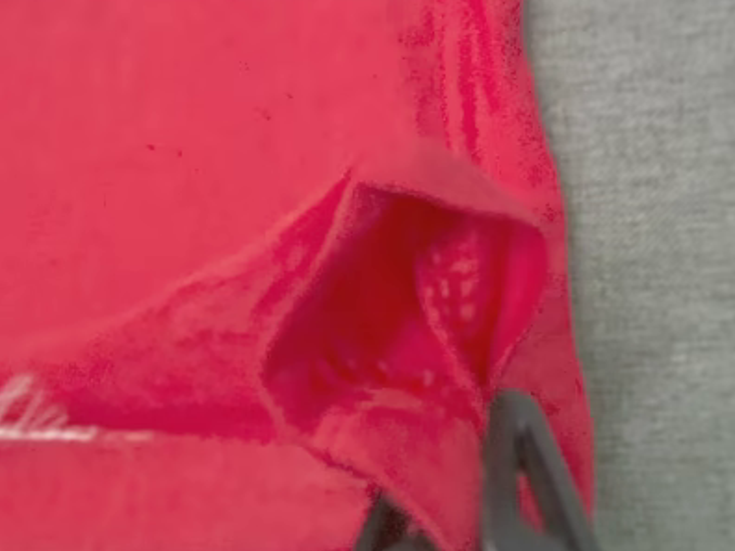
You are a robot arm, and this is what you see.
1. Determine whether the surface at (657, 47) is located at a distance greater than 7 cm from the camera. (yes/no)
yes
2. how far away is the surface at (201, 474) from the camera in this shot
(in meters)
0.141 m
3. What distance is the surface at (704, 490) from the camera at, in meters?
0.119 m
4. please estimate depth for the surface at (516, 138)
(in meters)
0.142 m
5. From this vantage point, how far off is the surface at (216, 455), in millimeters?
141 mm
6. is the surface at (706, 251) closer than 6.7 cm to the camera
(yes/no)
no
